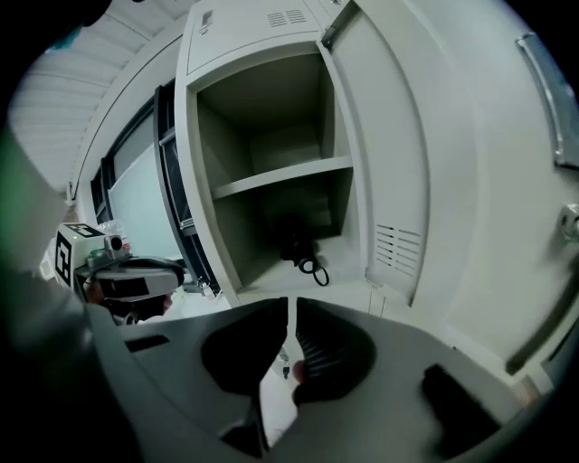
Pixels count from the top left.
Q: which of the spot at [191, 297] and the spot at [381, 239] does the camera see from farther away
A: That would be the spot at [191, 297].
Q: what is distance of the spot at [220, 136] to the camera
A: 310mm from the camera.
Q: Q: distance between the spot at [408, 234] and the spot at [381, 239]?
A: About 49mm apart.
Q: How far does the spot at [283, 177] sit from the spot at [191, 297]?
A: About 1647mm, straight-line.
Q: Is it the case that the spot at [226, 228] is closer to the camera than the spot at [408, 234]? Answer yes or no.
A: no
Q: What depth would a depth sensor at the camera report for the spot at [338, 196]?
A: Roughly 380mm from the viewpoint.
